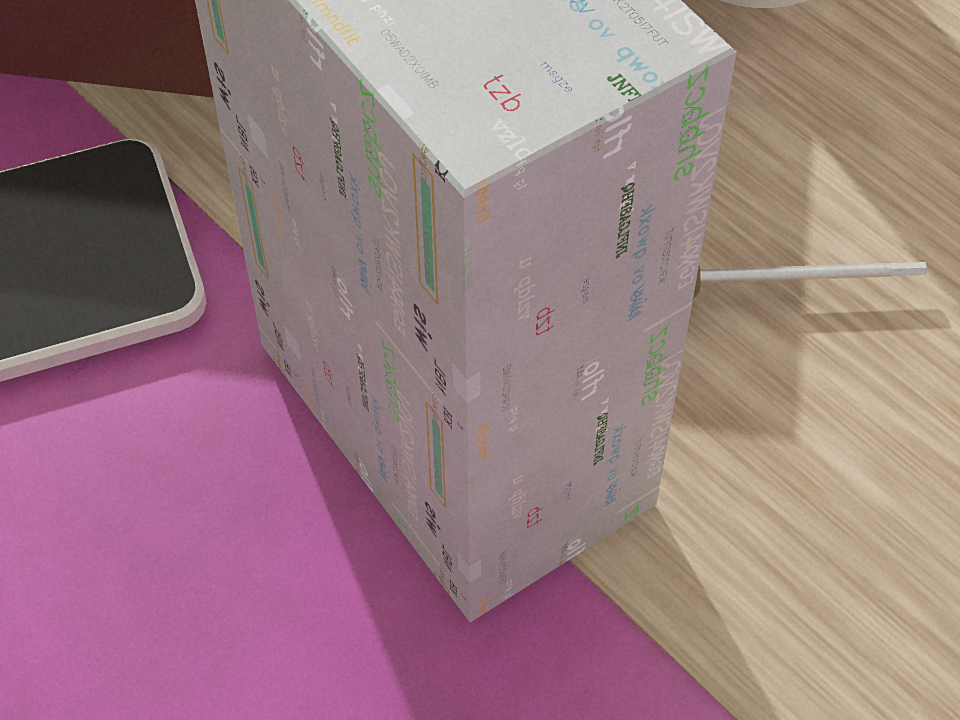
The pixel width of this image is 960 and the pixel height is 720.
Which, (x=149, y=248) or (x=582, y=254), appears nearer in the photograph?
(x=582, y=254)

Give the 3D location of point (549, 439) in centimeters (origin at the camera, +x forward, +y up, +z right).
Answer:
(35.7, -1.7, 1.5)

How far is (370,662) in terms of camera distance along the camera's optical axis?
401mm

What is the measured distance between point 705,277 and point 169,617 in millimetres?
168

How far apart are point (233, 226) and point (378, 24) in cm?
19.1

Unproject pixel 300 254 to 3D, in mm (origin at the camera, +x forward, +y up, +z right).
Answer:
(373, 24, -40)

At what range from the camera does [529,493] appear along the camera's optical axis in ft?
1.217

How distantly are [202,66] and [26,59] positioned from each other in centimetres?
5.5

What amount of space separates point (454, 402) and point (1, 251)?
0.609 ft

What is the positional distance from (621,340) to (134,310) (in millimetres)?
161

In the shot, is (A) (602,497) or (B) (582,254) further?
(A) (602,497)

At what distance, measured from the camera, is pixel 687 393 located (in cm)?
44.3

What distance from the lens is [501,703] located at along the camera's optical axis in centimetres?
39.5

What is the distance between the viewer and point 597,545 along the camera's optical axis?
0.417 meters

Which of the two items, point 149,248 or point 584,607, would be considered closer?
point 584,607

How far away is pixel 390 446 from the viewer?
1.272 ft

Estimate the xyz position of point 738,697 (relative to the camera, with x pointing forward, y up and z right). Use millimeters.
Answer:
(395, -80, 61)

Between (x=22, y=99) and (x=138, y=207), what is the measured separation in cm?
6.6

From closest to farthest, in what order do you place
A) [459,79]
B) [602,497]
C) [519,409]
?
[459,79] < [519,409] < [602,497]

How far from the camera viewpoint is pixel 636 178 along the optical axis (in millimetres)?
300

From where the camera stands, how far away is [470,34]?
0.954 feet

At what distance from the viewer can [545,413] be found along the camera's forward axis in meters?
0.347

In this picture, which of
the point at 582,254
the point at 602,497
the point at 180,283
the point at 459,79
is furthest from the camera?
the point at 180,283
